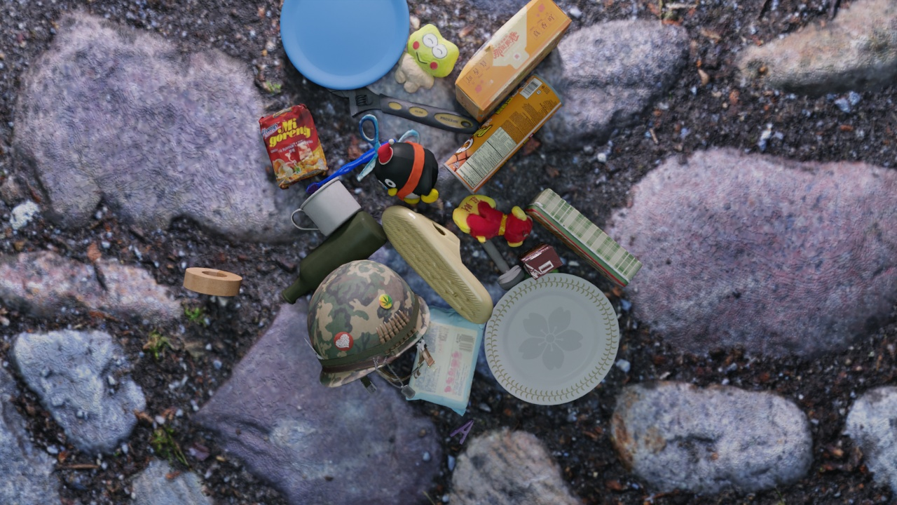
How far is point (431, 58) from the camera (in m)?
1.082
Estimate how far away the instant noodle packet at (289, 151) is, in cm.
112.6
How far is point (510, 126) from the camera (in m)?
1.058
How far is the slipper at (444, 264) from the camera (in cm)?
109.8
